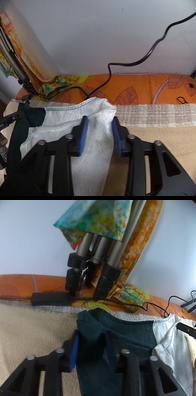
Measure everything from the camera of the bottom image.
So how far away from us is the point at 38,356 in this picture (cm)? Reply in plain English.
Looking through the camera, the point at 38,356 is about 8.2 centimetres away.
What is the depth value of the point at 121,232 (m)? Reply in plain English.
The point at 121,232 is at a depth of 0.094 metres.
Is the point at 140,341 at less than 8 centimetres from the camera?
No.
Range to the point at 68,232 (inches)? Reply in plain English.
The camera sees the point at 68,232 at a depth of 3.6 inches.
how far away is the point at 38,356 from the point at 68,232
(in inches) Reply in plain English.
The point at 38,356 lies at a distance from the point at 68,232 of about 5.9 inches.
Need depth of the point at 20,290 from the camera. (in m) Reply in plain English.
The point at 20,290 appears at a camera distance of 0.143 metres.
